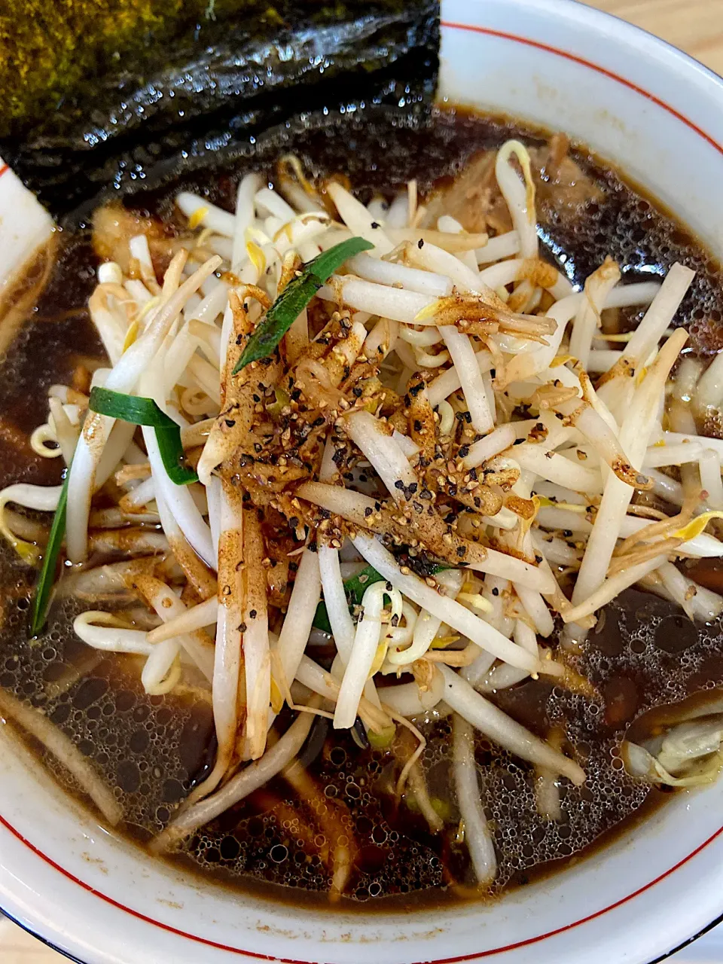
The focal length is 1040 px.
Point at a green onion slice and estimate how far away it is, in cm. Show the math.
Position in the image: (49, 561)
Opposite edges: (34, 634), (68, 468)
Size in pixels = sqrt((68 - 34)**2 + (634 - 468)**2) = 169 px
True size ~ 3.8 cm
Depth = focal length * true size / size in pixels = 1040 * 3.8 / 169 = 23.4 cm
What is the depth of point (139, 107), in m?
0.266
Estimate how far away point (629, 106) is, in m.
0.249
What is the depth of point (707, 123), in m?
0.237
